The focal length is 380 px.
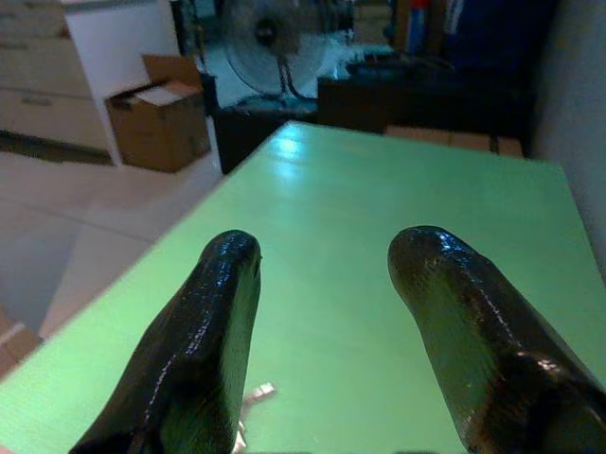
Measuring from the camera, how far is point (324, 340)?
0.31m

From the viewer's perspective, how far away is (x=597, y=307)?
13.27 inches

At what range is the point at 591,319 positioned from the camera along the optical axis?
1.070 ft

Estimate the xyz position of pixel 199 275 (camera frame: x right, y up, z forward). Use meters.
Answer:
(-0.020, -0.010, 0.074)

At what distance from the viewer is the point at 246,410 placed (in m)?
0.26

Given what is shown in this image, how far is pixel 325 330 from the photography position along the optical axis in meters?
0.32

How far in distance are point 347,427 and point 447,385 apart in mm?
201

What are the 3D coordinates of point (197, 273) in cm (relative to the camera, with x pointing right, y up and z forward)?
(-2.1, -1.0, 7.5)

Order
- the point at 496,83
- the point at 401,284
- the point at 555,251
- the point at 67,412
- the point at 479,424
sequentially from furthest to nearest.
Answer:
the point at 496,83 → the point at 555,251 → the point at 67,412 → the point at 401,284 → the point at 479,424

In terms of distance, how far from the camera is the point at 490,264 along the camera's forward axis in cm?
7.6

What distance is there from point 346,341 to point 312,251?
11.8 cm

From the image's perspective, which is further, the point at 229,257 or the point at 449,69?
the point at 449,69

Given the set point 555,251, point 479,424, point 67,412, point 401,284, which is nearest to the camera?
point 479,424

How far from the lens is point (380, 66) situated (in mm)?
1037

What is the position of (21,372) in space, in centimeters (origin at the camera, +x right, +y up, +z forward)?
(-21.3, -11.1, 29.0)

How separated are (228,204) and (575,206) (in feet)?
1.41

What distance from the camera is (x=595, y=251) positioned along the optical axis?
1.379ft

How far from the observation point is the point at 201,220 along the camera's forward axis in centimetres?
44.9

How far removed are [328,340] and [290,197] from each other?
22.6cm

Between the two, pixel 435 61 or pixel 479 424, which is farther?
pixel 435 61

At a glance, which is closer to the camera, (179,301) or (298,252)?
(179,301)

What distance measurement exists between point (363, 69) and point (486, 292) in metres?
1.06
